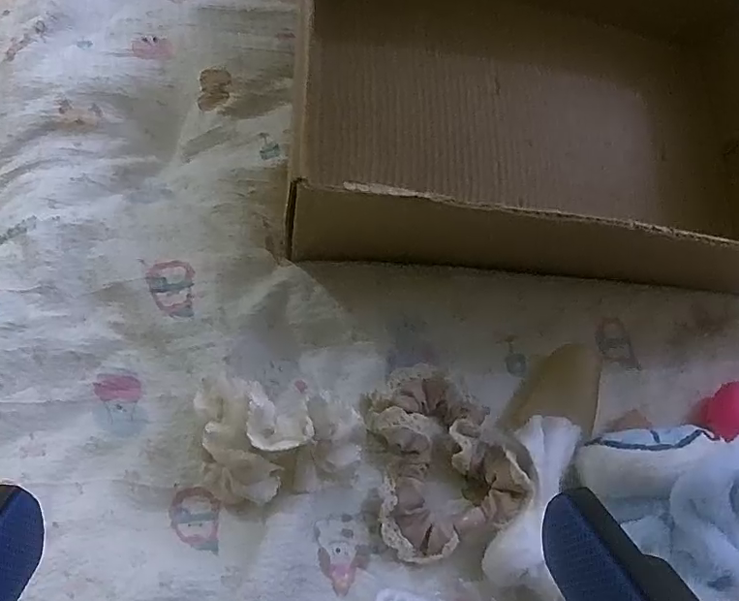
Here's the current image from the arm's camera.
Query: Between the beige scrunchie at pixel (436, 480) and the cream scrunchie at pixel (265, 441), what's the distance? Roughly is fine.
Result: roughly 7 cm
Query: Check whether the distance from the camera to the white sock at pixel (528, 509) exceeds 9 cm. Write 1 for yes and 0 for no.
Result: 1
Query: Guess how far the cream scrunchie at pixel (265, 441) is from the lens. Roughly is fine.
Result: roughly 19 cm
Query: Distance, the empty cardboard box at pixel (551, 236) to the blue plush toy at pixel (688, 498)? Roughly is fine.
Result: roughly 11 cm
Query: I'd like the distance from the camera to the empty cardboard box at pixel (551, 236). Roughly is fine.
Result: roughly 22 cm
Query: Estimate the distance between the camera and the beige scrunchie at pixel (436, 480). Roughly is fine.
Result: roughly 22 cm
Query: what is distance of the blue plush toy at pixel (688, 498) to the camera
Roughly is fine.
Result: roughly 18 cm
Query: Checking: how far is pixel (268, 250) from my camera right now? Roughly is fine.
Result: roughly 26 cm
